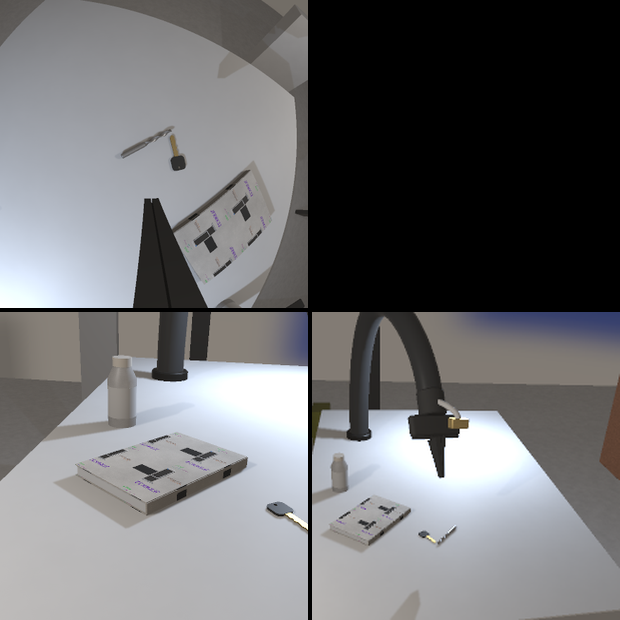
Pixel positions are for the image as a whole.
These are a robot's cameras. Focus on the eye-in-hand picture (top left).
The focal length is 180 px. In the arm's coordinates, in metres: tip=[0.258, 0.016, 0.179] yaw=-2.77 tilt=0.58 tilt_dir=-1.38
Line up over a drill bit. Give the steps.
Drill bit: at (144, 144)
Where the gripper would land: (133, 194)
Offset right in the image ≈ 0.015 m
Offset up in the image ≈ 0.071 m
Image right, in the arm's axes = (cos(yaw), sin(yaw)) = (cos(-2.77), sin(-2.77)) = (-0.932, -0.363)
Image up, in the arm's axes = (-sin(yaw), cos(yaw)) = (0.363, -0.932)
Move = offset right · image right + offset up · image up = 0.015 · (-0.932, -0.363) + 0.071 · (0.363, -0.932) = (0.012, -0.072) m
New position = tip + move = (0.258, 0.016) + (0.012, -0.072) = (0.270, -0.056) m
Distance to move = √(0.012² + (-0.072)²) = 0.073 m
Lined up before moving (within 0.02 m)? 0.073 ≥ 0.02, so no
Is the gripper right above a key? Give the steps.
Key: at (176, 159)
Where the gripper would land: (133, 194)
Offset right in the image ≈ 0.065 m
Offset up in the image ≈ 0.051 m
Image right, in the arm's axes = (cos(yaw), sin(yaw)) = (cos(-2.77), sin(-2.77)) = (-0.932, -0.363)
Image up, in the arm's axes = (-sin(yaw), cos(yaw)) = (0.363, -0.932)
Move = offset right · image right + offset up · image up = 0.065 · (-0.932, -0.363) + 0.051 · (0.363, -0.932) = (-0.042, -0.071) m
New position = tip + move = (0.258, 0.016) + (-0.042, -0.071) = (0.216, -0.055) m
Distance to move = √((-0.042)² + (-0.071)²) = 0.082 m
Lined up (within 0.02 m)? 0.082 ≥ 0.02, so no
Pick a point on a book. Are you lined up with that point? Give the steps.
Book: at (223, 228)
Where the gripper would land: (133, 194)
Offset right in the image ≈ 0.142 m
Offset up in the image ≈ -0.064 m
Image right, in the arm's axes = (cos(yaw), sin(yaw)) = (cos(-2.77), sin(-2.77)) = (-0.932, -0.363)
Image up, in the arm's axes = (-sin(yaw), cos(yaw)) = (0.363, -0.932)
Move = offset right · image right + offset up · image up = 0.142 · (-0.932, -0.363) + (-0.064) · (0.363, -0.932) = (-0.156, 0.008) m
New position = tip + move = (0.258, 0.016) + (-0.156, 0.008) = (0.102, 0.024) m
Distance to move = √((-0.156)² + 0.008²) = 0.156 m
Lined up (within 0.02 m)? 0.156 ≥ 0.02, so no
